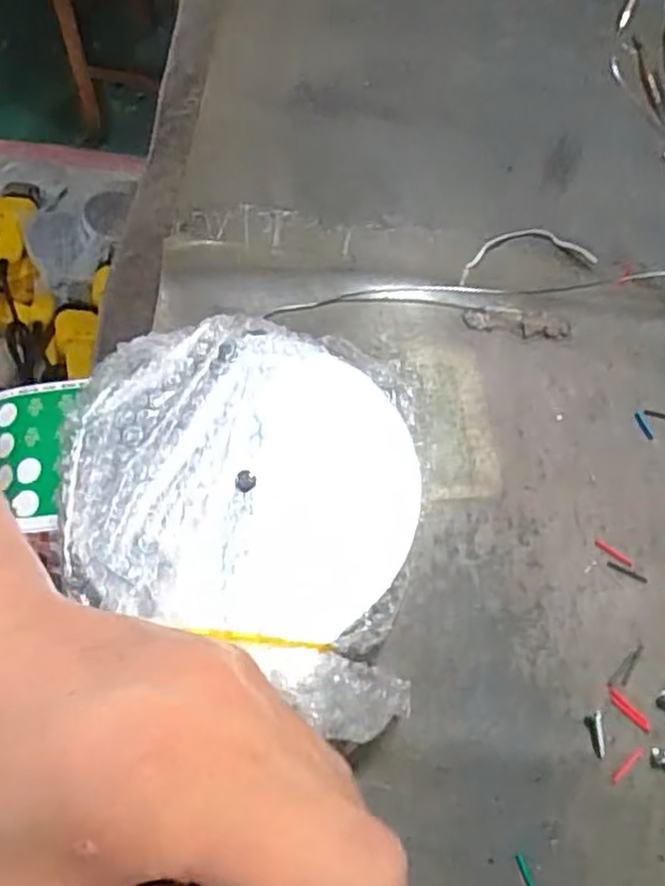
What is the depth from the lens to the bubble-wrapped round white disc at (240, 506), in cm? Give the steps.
Edges: (320, 340), (320, 734)
True size across the view ≈ 13.7 cm
Apparent size = 734 - 340 = 394 px
Focal length ≈ 720 px
Distance = focal length · true size / apparent size = 720 · 13.7 / 394 = 25.0 cm
